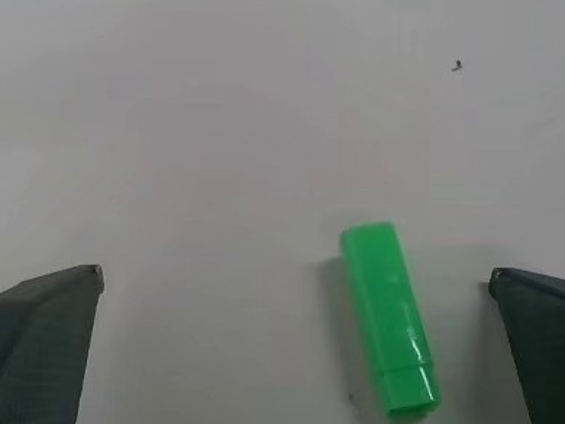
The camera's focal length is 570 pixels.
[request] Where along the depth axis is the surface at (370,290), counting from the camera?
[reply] 9.5 centimeters
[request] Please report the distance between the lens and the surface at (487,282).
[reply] 10.3 centimeters
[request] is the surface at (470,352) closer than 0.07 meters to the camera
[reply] No
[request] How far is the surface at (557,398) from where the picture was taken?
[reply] 7.9 centimeters
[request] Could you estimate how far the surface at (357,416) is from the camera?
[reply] 9.1 centimeters
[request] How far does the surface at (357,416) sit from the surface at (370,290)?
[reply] 2.0 centimeters
